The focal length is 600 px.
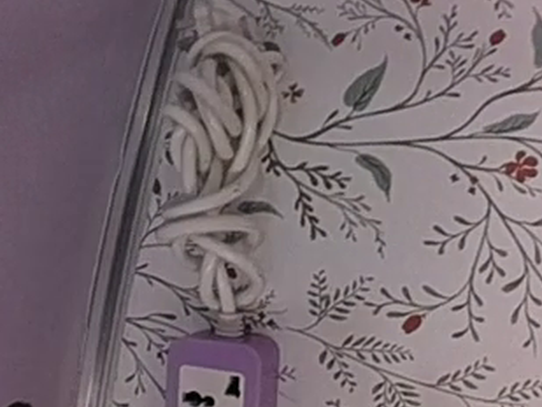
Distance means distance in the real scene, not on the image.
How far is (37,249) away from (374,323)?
0.183 meters

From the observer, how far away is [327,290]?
0.300m

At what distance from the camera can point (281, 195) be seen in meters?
0.312

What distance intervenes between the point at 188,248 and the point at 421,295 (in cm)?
11.9

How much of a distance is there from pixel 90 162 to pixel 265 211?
0.109 m

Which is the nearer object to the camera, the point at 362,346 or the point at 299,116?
the point at 362,346

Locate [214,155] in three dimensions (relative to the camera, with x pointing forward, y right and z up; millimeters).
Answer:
(286, -27, 23)

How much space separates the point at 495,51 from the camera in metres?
0.285

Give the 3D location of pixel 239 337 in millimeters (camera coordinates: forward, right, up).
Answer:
(292, -16, -67)

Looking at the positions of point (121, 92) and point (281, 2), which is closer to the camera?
point (281, 2)

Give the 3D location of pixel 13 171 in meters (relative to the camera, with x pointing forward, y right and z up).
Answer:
(0.287, -0.132, 0.014)

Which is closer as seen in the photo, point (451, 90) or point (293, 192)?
point (451, 90)

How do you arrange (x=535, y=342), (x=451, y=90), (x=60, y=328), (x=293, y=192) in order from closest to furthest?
1. (x=535, y=342)
2. (x=451, y=90)
3. (x=293, y=192)
4. (x=60, y=328)

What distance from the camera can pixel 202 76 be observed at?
0.914 feet

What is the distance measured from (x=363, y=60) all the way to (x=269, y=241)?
4.21 inches

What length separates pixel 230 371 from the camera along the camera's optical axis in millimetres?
279

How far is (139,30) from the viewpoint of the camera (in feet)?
1.146

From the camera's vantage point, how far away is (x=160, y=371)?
1.060 ft

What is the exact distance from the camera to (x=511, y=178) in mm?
278

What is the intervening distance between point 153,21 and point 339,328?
21.1cm

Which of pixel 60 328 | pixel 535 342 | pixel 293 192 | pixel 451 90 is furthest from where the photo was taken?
pixel 60 328

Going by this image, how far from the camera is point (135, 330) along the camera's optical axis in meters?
0.330

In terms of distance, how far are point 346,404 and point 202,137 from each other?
151mm
